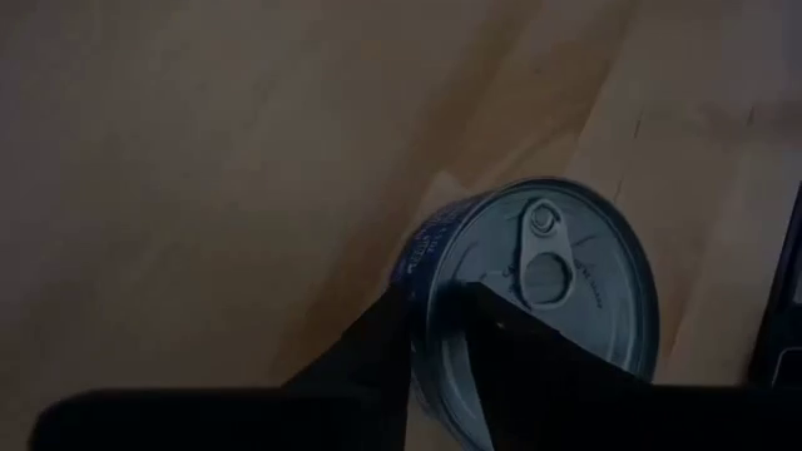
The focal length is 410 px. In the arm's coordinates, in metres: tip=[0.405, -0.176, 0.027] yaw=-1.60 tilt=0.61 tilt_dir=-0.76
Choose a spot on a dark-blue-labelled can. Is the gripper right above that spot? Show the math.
Dark-blue-labelled can: pixel (550, 288)
Where the gripper would land: (406, 295)
Error right in the picture ≈ 0.029 m
Error up in the picture ≈ 0.003 m
Picture right, in the arm's axes = (cos(yaw), sin(yaw)) = (cos(-1.60), sin(-1.60)) = (-0.029, -1.000)
Picture up, in the arm's axes = (-sin(yaw), cos(yaw)) = (1.000, -0.029)
Move = error right × picture right + error up × picture up = 0.029 × (-0.029, -1.000) + 0.003 × (1.000, -0.029) = (0.002, -0.029) m
New position = tip + move = (0.405, -0.176) + (0.002, -0.029) = (0.407, -0.205) m
Distance to move = √(0.002² + (-0.029)²) = 0.029 m
Lined up (within 0.02 m)? 0.029 ≥ 0.02, so no
